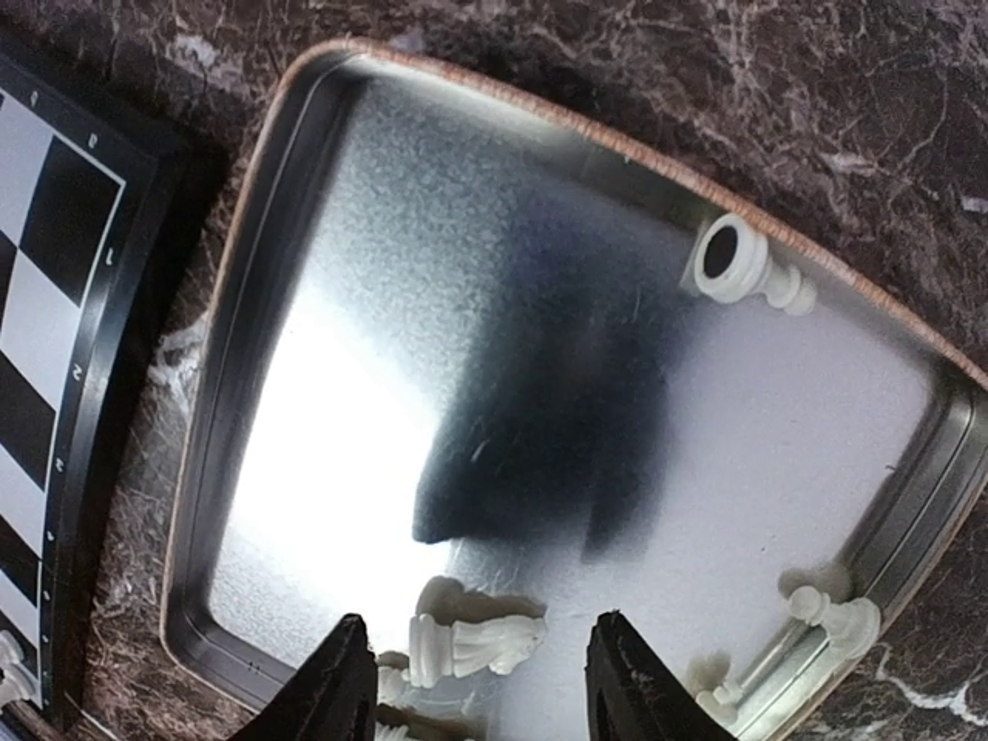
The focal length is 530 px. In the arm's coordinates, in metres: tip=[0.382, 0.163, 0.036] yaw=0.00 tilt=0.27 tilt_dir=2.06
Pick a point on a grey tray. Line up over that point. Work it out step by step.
Grey tray: pixel (471, 382)
Where the gripper would land: (494, 577)
Offset right in the picture ≈ -0.005 m
Offset up in the picture ≈ 0.046 m
Picture right, in the arm's axes = (cos(yaw), sin(yaw)) = (cos(0.00), sin(0.00)) = (1.000, 0.000)
Picture up, in the arm's axes = (-sin(yaw), cos(yaw)) = (0.000, 1.000)
Move = offset right × picture right + offset up × picture up = -0.005 × (1.000, 0.000) + 0.046 × (0.000, 1.000) = (-0.005, 0.046) m
Target = tip + move = (0.382, 0.163) + (-0.005, 0.046) = (0.377, 0.209) m
Distance to move = √((-0.005)² + 0.046²) = 0.046 m
Already lined up (within 0.02 m)? 0.046 ≥ 0.02, so no
